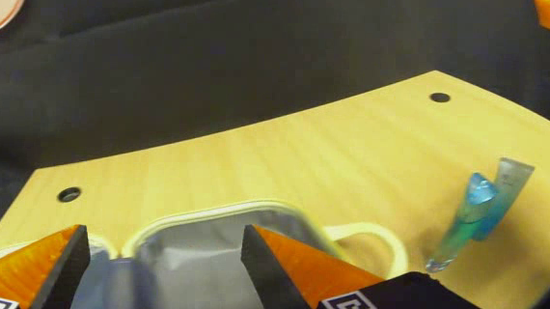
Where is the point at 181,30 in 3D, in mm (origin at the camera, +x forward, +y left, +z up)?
(529, 170, 271)

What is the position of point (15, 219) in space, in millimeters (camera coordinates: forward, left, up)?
(452, 493, -184)

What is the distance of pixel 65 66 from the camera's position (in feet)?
1.555

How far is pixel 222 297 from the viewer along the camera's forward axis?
1.142ft

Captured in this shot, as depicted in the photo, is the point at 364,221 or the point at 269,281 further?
the point at 364,221

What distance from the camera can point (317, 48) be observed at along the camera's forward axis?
676mm

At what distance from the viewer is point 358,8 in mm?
652

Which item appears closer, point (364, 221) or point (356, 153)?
point (364, 221)

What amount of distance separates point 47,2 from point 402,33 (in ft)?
2.833

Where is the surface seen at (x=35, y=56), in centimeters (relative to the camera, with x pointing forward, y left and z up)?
(43.2, 45.4, 20.6)

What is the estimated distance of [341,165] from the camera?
58.0 centimetres

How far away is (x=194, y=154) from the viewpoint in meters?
0.659

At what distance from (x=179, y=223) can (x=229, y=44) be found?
0.410 meters

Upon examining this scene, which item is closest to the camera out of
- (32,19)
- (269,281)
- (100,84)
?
(269,281)

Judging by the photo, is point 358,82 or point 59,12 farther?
point 358,82

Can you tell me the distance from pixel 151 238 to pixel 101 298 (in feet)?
0.369

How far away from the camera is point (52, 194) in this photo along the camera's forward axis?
53.6 cm

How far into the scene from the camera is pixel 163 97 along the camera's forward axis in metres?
0.610

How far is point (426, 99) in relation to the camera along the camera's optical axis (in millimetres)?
749

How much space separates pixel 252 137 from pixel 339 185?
0.259 metres

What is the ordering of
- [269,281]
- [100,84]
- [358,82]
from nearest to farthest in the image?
[269,281]
[100,84]
[358,82]

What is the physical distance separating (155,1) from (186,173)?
1.273 ft

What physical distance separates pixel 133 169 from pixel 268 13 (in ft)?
1.568
